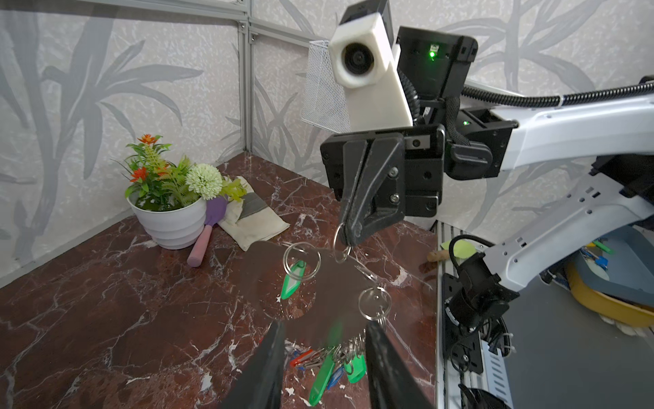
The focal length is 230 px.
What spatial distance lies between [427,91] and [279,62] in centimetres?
61.8

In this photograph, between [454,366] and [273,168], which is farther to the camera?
[273,168]

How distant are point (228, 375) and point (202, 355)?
0.168 feet

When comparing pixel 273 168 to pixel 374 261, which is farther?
pixel 273 168

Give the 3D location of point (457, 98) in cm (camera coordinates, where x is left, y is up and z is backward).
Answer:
(-13.9, 10.3, -24.1)

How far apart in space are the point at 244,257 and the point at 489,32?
708 millimetres

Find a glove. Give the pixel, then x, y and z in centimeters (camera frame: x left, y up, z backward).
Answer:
(254, 220), at (18.3, -3.9, -58.7)

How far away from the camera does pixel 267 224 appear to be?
0.586 m

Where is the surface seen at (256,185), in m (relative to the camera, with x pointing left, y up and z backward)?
(0.212, 0.050, -0.700)

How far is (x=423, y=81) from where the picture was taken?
22.3 cm

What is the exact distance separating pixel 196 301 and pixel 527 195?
2.739ft

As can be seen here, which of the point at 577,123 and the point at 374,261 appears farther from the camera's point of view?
the point at 374,261

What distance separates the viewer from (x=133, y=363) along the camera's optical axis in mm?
336

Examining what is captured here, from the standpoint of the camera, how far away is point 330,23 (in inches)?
23.95

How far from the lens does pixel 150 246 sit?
0.478 m

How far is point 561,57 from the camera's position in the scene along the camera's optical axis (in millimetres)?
478

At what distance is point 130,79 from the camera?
47.7 centimetres

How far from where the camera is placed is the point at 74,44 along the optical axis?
38.6cm

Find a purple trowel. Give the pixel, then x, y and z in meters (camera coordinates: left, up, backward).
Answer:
(208,227), at (0.269, -0.051, -0.528)
